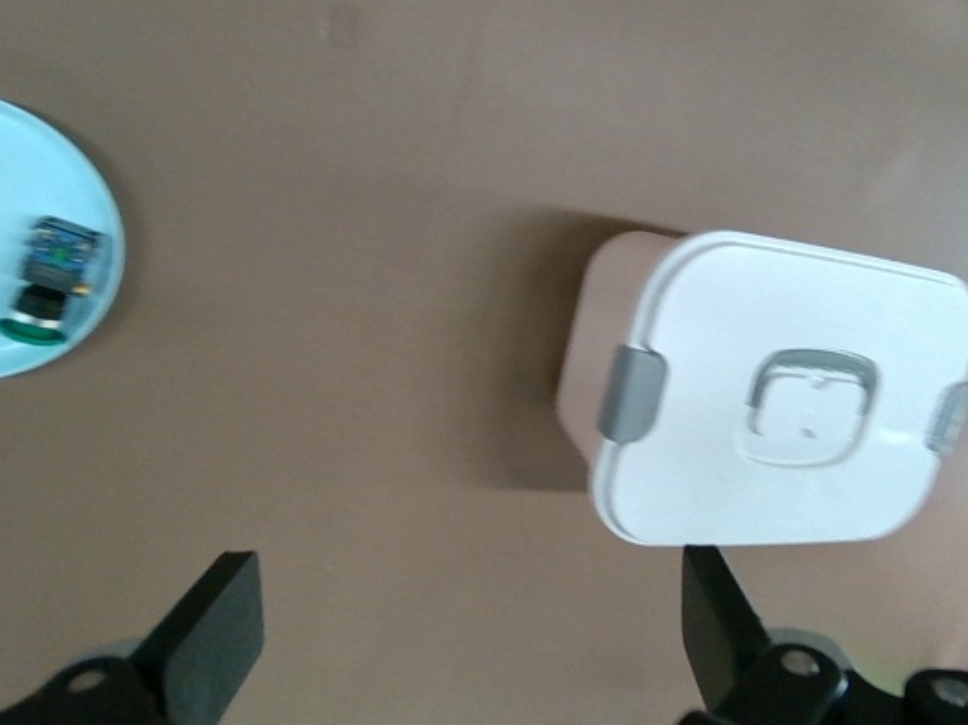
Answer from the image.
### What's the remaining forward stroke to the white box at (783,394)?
0.353 m

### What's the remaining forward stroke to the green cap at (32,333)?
0.288 m

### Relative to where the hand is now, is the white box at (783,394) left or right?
right

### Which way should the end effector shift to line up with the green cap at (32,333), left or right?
left

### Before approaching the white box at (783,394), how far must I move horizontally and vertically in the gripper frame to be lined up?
right by 0.200 m, down by 0.045 m

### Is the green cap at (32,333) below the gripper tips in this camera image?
no

